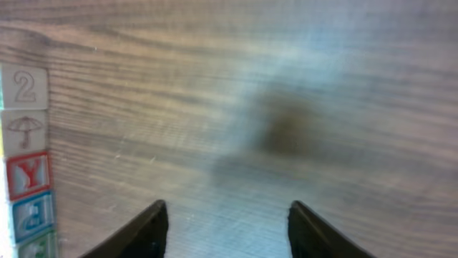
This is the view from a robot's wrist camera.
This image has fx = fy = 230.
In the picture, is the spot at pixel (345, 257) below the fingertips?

yep

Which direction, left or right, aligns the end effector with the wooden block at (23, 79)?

left

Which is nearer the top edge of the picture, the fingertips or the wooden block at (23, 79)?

the wooden block at (23, 79)

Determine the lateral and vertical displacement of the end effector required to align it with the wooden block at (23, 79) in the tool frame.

left: 13.8 cm, up: 3.7 cm

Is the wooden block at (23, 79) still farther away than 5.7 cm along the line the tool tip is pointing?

yep

